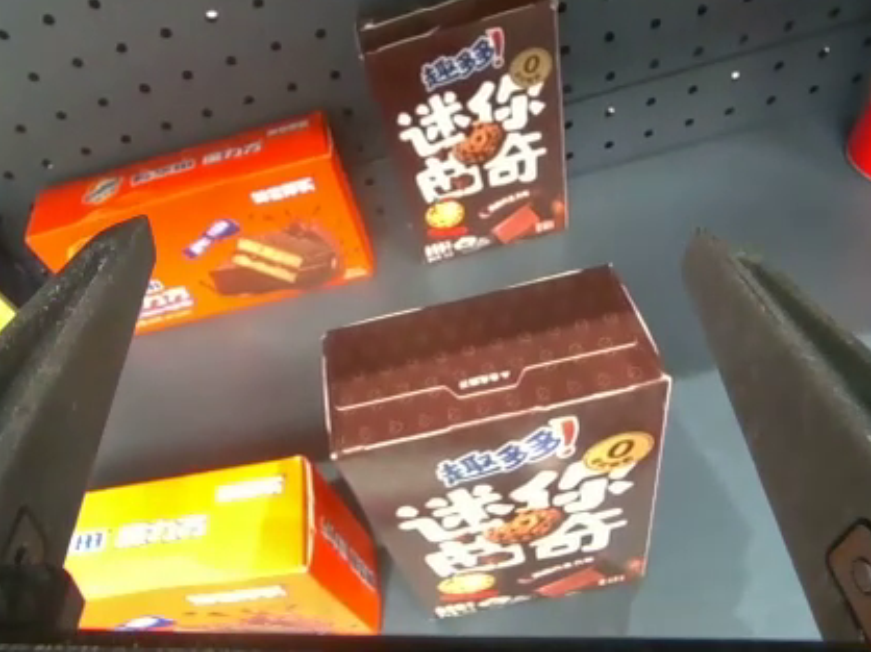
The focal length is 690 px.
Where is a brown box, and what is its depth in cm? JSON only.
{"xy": [501, 388], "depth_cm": 18.1}
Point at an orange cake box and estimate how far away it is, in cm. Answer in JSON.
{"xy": [228, 548], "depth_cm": 22.4}
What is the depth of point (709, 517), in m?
0.292
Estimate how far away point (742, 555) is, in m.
0.280
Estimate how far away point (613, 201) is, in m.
0.420
